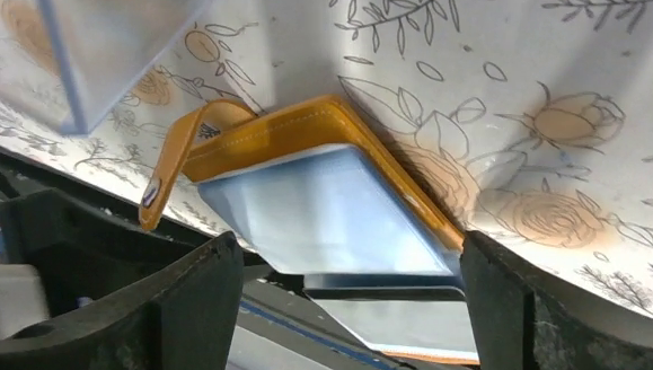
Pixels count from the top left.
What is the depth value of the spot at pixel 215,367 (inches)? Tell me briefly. In camera coordinates, the spot at pixel 215,367 has a depth of 4.9 in.
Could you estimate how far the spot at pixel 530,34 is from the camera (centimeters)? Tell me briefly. From the viewpoint of this photo, the spot at pixel 530,34 is 9.7 cm away.
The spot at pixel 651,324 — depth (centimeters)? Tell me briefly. The distance from the camera to the spot at pixel 651,324 is 7.6 cm.
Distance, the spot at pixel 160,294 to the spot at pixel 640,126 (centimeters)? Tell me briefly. The spot at pixel 160,294 and the spot at pixel 640,126 are 10.6 cm apart.
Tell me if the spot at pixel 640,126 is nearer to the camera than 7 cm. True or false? False
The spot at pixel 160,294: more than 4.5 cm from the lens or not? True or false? True
